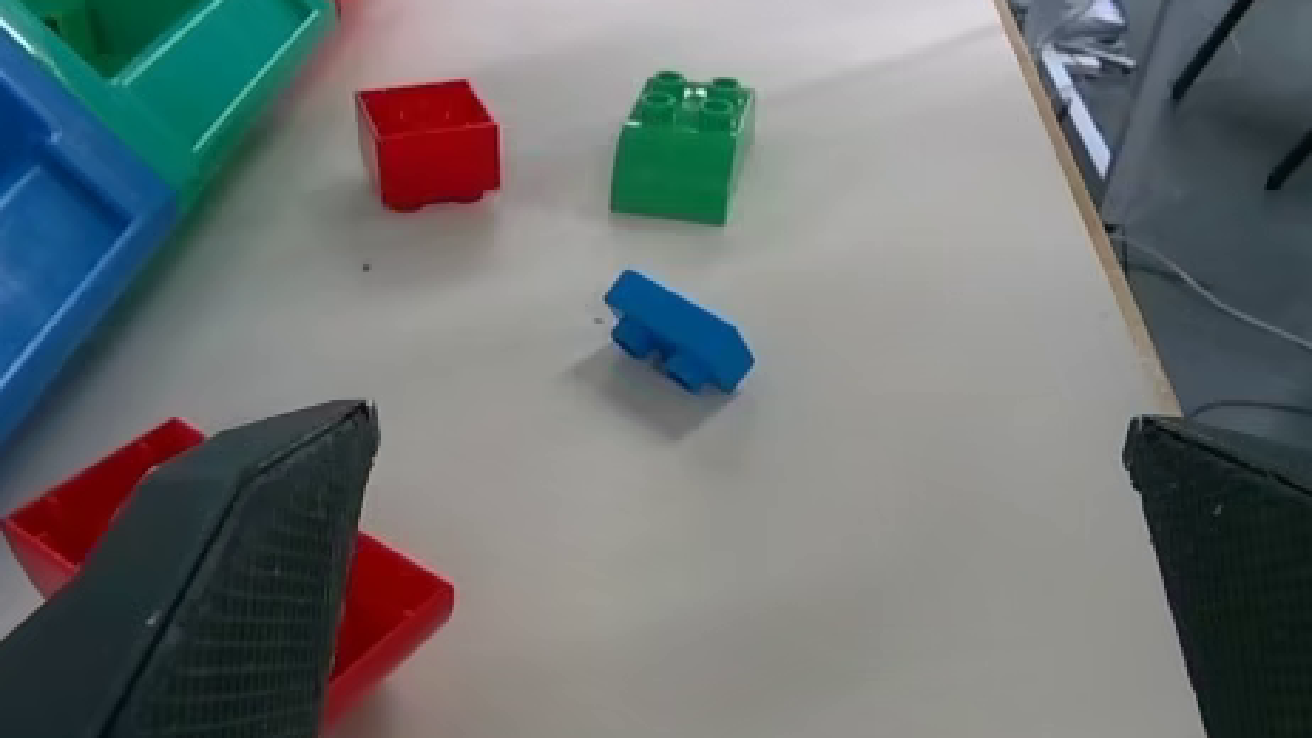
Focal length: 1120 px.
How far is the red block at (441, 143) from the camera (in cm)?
28.0
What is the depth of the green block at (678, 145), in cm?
29.4
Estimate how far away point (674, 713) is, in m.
0.167
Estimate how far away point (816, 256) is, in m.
0.280
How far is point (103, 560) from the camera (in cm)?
6.9
